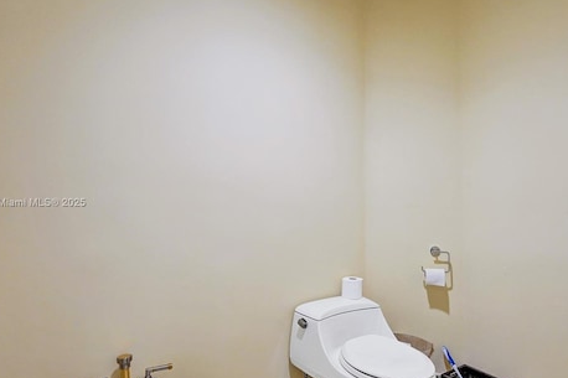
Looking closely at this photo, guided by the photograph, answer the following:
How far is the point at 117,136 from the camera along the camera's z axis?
5.09 feet

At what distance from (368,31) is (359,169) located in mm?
888

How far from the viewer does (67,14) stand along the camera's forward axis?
148 centimetres

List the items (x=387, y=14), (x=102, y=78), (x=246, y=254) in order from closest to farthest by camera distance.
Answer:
1. (x=102, y=78)
2. (x=246, y=254)
3. (x=387, y=14)

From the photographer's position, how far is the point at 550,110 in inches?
64.0

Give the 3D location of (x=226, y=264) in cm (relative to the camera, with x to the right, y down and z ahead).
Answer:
(-27, 38, 175)

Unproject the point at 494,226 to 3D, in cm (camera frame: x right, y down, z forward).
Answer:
(120, 21, 185)

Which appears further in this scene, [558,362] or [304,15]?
[304,15]

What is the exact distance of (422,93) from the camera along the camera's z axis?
210cm

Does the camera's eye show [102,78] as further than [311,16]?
No

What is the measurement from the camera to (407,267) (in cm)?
210

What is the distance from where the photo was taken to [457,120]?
2.04 meters

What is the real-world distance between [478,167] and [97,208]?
1949 millimetres

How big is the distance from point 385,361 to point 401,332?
718mm

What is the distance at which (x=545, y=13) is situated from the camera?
1.66 meters

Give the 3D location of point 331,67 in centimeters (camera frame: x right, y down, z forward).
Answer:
(30, -73, 211)

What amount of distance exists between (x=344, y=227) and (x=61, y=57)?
5.17 feet

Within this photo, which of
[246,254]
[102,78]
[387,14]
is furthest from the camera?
[387,14]

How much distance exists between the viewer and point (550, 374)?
1.58 meters

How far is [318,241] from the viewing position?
203 centimetres

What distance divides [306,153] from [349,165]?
1.08 ft

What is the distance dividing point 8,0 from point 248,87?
0.93 meters

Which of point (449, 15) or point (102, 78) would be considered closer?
point (102, 78)
